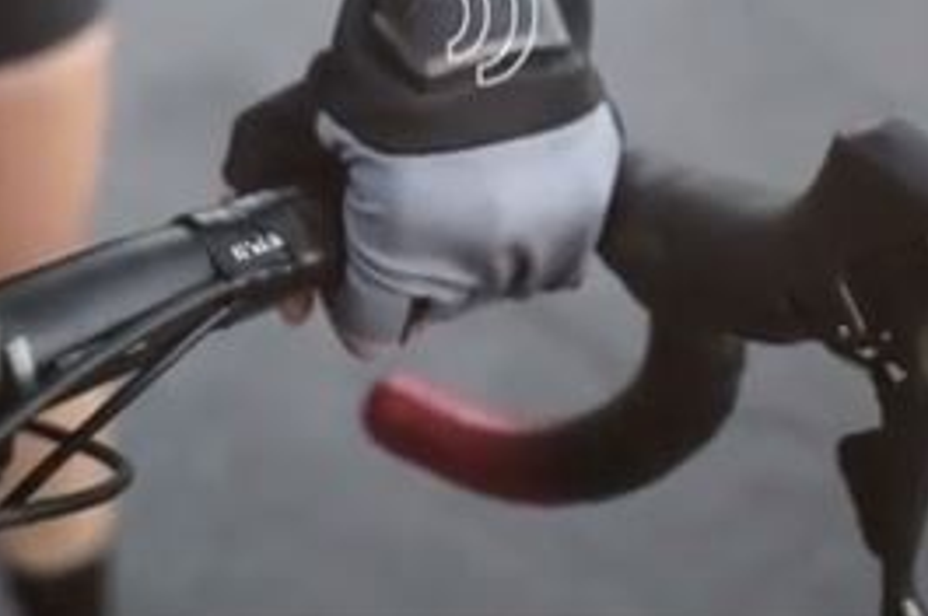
How far are the red handlebar grip at [460, 442] and the surface at [786, 253] from each other? I get 0.193 meters.
Estimate depth: the surface at [309, 176]. The depth is 1.132 meters.
How far back from the lens is the red handlebar grip? 1.239 meters from the camera.
Distance of the surface at [267, 278] from camera < 2 meters? Yes.
Please estimate how far the surface at [838, 309] lies from the surface at [309, 176]. It comes to 0.166 meters.
Please tell me the depth of the surface at [838, 309] as seen from the camera. 1.081 meters.
Checking: how far is the surface at [786, 253] from my camera right now? 1.087 meters.
